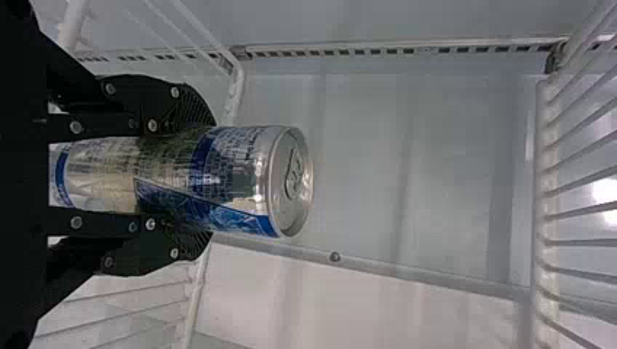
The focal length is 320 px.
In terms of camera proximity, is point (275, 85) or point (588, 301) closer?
point (588, 301)

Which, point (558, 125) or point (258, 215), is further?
point (558, 125)

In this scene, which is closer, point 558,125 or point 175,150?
point 175,150

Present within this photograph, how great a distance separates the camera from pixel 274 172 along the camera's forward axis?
142mm

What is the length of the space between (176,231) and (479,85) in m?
0.270

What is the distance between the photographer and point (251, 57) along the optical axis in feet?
1.052

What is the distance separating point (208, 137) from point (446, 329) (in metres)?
0.220

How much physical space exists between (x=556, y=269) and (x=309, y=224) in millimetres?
192

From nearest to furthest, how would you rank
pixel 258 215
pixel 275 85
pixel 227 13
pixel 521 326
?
pixel 258 215
pixel 521 326
pixel 227 13
pixel 275 85

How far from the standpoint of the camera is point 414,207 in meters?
0.281

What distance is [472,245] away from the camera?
0.860ft

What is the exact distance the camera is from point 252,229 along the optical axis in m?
0.143

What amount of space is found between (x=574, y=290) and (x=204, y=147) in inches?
10.80

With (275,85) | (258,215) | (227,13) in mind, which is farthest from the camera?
(275,85)

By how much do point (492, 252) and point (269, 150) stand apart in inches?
8.49

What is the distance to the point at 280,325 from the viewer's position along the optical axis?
0.903ft

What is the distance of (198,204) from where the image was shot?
14.9 cm

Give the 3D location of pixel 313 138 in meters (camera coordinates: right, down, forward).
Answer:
(0.000, -0.035, 0.319)

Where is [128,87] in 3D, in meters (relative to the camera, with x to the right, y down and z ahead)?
(-0.078, -0.036, 0.132)

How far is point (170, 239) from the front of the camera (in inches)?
5.89

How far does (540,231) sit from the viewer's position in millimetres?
218

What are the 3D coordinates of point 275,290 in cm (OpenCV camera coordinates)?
(-3.4, 10.5, 28.3)

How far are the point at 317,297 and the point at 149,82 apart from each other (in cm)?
21.1
